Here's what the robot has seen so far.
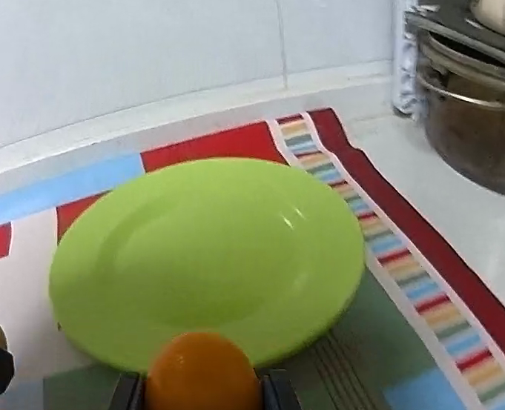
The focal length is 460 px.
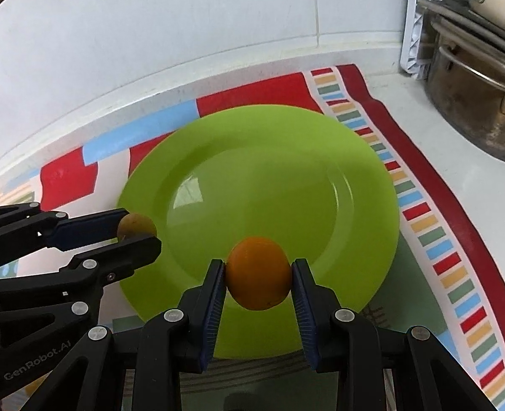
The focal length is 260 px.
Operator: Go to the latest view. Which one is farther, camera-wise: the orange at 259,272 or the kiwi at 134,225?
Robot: Between the orange at 259,272 and the kiwi at 134,225, the object deeper in the scene is the kiwi.
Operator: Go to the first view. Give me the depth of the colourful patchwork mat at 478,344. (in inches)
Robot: The distance from the camera to the colourful patchwork mat at 478,344 comes out to 9.5 inches.
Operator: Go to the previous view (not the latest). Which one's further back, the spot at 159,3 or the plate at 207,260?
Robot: Out of the spot at 159,3 and the plate at 207,260, the one further from the camera is the spot at 159,3.
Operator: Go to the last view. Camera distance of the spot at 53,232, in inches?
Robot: The spot at 53,232 is at a depth of 4.7 inches.
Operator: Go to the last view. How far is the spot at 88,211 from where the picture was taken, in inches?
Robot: The z-distance from the camera to the spot at 88,211 is 9.0 inches.
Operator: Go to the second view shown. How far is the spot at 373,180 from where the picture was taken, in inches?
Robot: The spot at 373,180 lies at roughly 6.9 inches from the camera.
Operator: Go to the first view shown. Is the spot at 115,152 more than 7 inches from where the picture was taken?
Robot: Yes.
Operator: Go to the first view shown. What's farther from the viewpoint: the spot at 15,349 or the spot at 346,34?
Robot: Comparing the spot at 346,34 and the spot at 15,349, the more distant object is the spot at 346,34.
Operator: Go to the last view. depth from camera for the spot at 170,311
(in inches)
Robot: The spot at 170,311 lies at roughly 3.1 inches from the camera.
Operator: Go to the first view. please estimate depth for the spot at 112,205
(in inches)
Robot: The distance from the camera to the spot at 112,205 comes out to 14.1 inches.
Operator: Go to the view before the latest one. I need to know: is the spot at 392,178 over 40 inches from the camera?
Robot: No.
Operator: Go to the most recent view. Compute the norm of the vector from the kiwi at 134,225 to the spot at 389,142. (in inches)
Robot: Going straight from the kiwi at 134,225 to the spot at 389,142 covers 8.9 inches.
